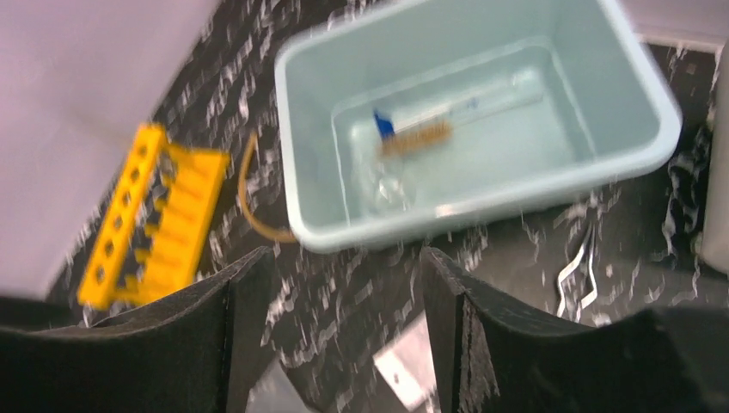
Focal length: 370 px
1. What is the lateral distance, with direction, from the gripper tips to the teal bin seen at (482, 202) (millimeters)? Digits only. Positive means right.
94
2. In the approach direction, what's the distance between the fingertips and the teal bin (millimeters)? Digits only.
94
